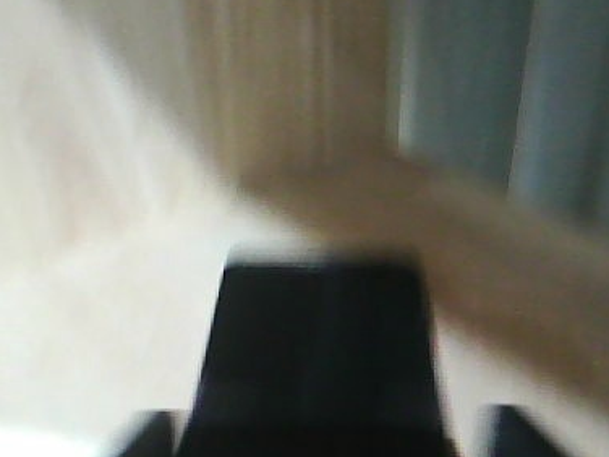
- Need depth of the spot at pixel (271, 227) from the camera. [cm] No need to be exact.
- It's 36 centimeters away.
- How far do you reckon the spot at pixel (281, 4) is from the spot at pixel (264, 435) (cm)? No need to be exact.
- Around 28 centimeters.
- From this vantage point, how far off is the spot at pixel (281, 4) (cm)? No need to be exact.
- 35 centimeters, roughly.
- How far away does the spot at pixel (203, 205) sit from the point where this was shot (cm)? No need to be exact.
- Around 37 centimeters.
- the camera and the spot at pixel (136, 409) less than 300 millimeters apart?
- yes
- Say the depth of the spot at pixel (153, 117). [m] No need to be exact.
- Roughly 0.33 meters from the viewpoint.
